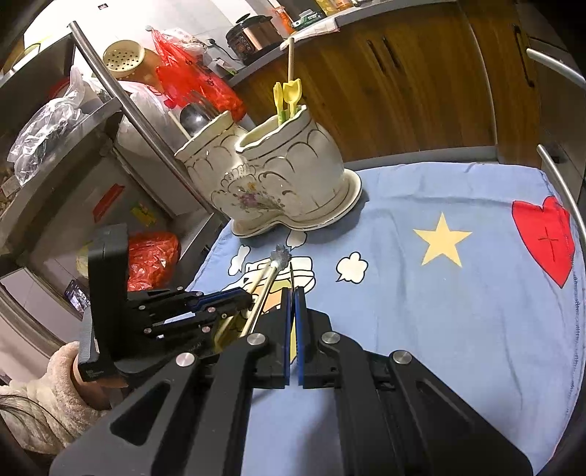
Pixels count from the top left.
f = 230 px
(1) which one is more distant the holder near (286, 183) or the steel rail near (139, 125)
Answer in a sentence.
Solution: Of the pair the holder near (286, 183) and the steel rail near (139, 125), the one farther out is the steel rail.
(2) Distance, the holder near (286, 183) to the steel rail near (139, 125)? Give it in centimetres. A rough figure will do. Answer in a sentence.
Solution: The direct distance between the holder near (286, 183) and the steel rail near (139, 125) works out to 49 cm.
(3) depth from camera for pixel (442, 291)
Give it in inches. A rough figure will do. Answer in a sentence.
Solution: The camera is separated from pixel (442, 291) by 5 in.
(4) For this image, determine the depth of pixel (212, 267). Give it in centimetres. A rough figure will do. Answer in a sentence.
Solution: From the lens, pixel (212, 267) is about 31 cm away.
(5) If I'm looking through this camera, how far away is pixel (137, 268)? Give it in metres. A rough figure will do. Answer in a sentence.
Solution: Pixel (137, 268) has a depth from the camera of 0.45 m.
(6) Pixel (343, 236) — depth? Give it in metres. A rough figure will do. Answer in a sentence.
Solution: The z-distance from the camera to pixel (343, 236) is 0.22 m.
